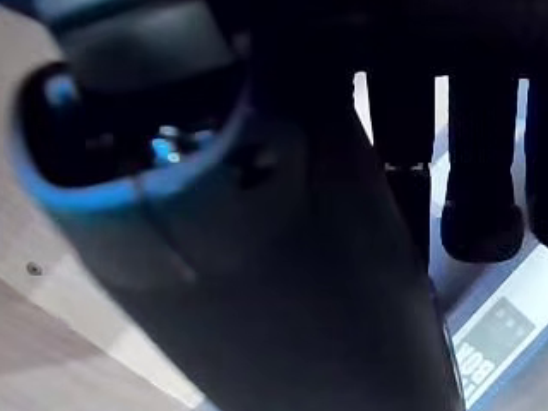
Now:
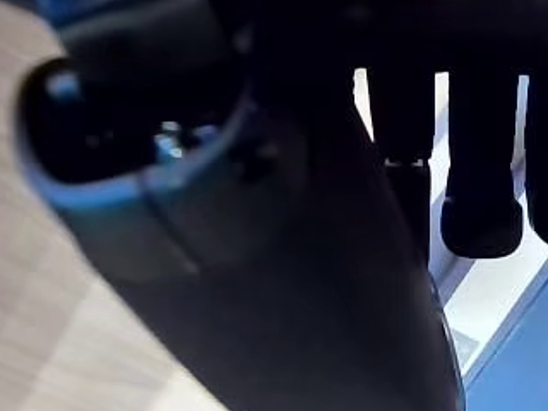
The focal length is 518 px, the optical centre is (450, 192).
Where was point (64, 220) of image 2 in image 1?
on the gripper
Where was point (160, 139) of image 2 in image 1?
on the gripper
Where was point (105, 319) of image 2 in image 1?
hidden
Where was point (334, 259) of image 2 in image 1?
on the gripper
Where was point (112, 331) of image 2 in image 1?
hidden
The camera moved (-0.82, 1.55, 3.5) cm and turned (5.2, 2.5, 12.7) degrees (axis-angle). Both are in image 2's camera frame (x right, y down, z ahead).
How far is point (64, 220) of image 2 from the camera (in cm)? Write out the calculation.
In image 1: it moves with the camera, so can't triangulate
Depth ~ 5.2 cm
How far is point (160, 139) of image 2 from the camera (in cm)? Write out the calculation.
In image 1: it moves with the camera, so can't triangulate
Depth ~ 5.0 cm
